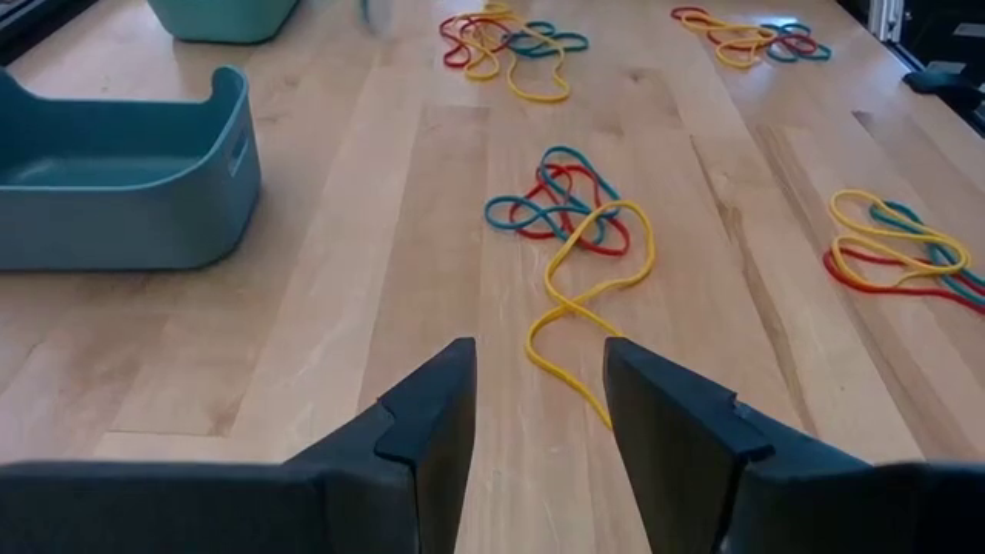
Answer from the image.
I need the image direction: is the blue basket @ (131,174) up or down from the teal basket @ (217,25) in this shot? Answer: Down.
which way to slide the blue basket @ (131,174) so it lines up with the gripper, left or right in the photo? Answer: Right.
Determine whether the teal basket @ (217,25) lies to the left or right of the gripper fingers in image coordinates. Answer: Left.
